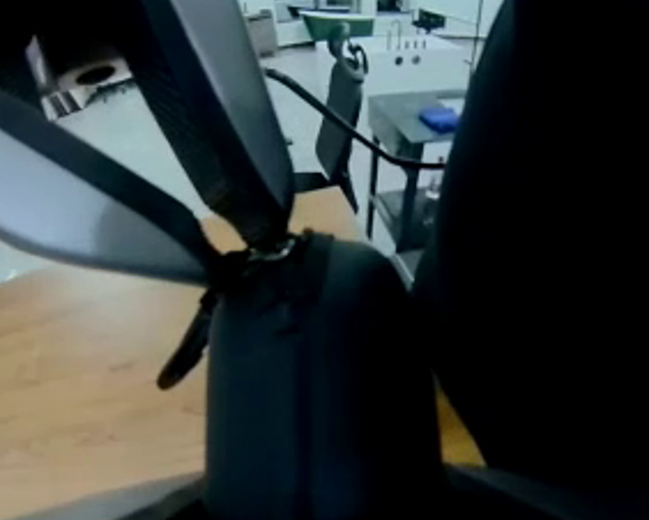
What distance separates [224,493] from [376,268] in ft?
0.243

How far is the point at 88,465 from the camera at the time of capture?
0.992ft

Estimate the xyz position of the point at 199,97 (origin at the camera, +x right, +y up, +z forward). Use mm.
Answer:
(-26, 35, 68)

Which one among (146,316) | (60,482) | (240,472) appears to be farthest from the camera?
(146,316)

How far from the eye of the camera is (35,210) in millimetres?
50

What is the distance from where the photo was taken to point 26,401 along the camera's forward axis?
0.360 m

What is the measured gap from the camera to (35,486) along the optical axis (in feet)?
0.917

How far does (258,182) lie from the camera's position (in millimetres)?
76

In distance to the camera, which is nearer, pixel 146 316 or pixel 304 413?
pixel 304 413

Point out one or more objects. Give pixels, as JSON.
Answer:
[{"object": "glasses case", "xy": [307, 406]}]

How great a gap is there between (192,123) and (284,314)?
5.2cm

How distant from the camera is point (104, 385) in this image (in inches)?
14.80

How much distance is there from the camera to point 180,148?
0.255 ft

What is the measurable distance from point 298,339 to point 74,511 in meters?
0.073

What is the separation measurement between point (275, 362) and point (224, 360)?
0.016 m

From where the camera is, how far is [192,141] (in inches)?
2.93

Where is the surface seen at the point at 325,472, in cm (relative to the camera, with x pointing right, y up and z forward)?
(0.0, -4.9, 7.1)

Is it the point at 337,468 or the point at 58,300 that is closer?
the point at 337,468
